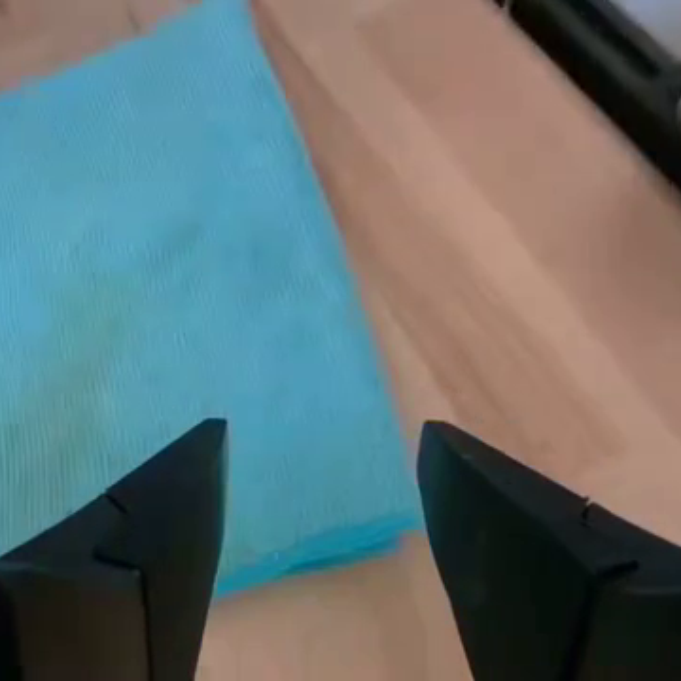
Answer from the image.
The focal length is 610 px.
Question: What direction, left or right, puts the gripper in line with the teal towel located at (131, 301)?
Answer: left

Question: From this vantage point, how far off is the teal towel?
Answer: Looks like 21.4 centimetres.

